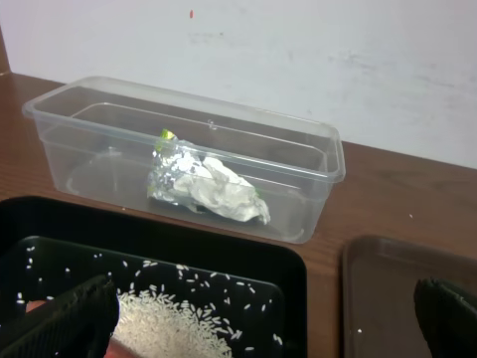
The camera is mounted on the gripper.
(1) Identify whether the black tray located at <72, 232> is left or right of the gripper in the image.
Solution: left
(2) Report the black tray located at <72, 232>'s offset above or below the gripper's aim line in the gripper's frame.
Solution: down: 4.0 in
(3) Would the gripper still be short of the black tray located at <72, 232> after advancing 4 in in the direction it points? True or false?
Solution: true
